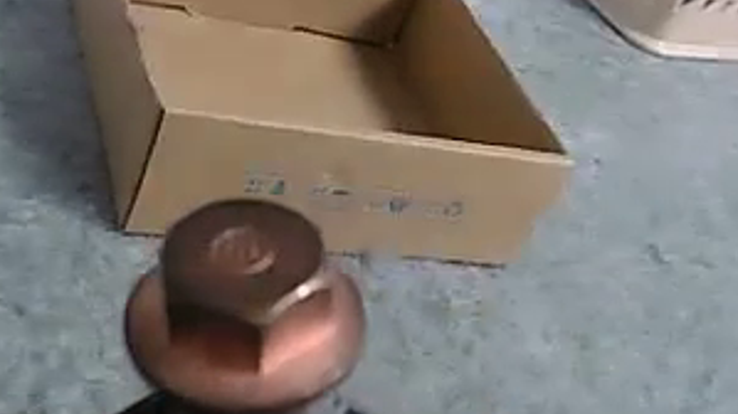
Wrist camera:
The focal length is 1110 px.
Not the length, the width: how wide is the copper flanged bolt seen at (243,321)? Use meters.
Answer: 0.023 m.
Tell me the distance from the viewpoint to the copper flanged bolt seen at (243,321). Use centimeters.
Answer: 9.8 cm.
